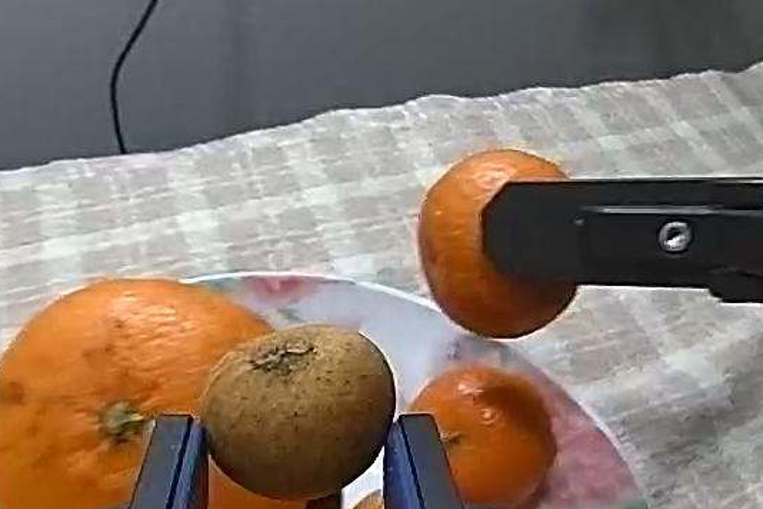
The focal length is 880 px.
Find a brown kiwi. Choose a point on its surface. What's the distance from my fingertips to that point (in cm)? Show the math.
Where the fingertips would meet: pixel (295, 445), depth: about 13.1 cm
Brown kiwi: pixel (293, 403), depth: about 11.6 cm
Forward = object depth - fingertip depth = 11.6 - 13.1 = -1.5 cm
Right of the fingertips: about 0.0 cm
Down from the fingertips: about -1.0 cm
Straight-line distance = sqrt(forward^2 + right^2 + down^2) = sqrt((-1.5)^2 + 0.0^2 + (-1.0)^2) = 1.8 cm
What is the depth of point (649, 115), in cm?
40.3
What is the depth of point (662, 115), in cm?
40.4
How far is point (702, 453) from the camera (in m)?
0.251
